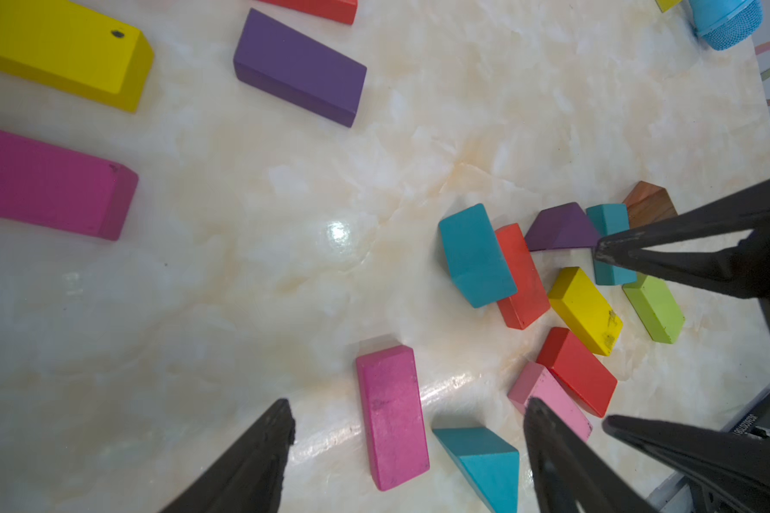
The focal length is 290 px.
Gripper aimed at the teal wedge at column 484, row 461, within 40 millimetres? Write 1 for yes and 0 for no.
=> 0
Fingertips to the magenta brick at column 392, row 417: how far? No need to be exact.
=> 60 millimetres
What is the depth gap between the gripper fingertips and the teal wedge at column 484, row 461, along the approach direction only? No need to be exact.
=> 24 millimetres
